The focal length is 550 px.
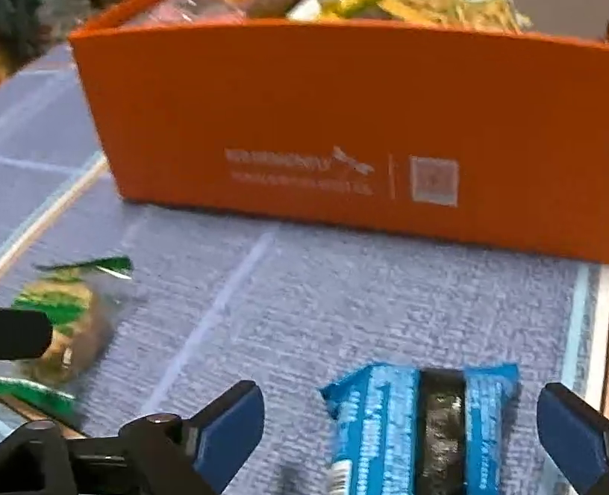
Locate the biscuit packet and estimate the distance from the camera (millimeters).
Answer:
(66, 315), 229 millimeters

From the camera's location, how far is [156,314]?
9.82 inches

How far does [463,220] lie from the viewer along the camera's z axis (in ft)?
0.787

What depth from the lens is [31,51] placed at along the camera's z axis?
1.421m

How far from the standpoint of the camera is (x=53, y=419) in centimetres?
21.2

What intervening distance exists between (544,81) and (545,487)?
0.470 feet

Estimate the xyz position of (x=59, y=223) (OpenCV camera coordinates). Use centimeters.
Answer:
(-15.2, -1.5, 32.0)

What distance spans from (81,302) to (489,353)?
0.174 meters

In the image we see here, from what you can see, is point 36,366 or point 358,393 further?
point 36,366

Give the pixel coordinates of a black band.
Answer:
(429, 450)

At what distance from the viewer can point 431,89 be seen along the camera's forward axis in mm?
204

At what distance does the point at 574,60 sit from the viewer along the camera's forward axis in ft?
0.567

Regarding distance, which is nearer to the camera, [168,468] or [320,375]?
[168,468]

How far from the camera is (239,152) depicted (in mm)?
261

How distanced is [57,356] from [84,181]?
166 mm

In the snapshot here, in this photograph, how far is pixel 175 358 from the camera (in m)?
0.228

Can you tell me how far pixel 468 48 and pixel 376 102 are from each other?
0.145 ft

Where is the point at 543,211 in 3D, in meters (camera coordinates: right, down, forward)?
(0.101, -0.016, 0.221)

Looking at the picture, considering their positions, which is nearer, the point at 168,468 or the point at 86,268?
the point at 168,468
